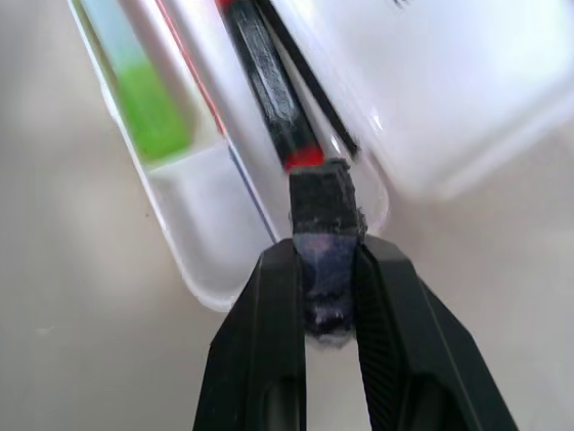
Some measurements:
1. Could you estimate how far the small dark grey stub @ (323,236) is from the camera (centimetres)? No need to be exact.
approx. 9 cm
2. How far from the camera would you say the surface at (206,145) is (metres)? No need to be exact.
approx. 0.17 m
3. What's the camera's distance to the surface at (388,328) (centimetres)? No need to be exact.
approx. 7 cm
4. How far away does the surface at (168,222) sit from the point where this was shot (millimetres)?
approx. 170 mm
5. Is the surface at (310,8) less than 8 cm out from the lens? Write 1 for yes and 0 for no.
0
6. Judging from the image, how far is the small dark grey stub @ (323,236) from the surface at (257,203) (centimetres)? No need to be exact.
approx. 9 cm
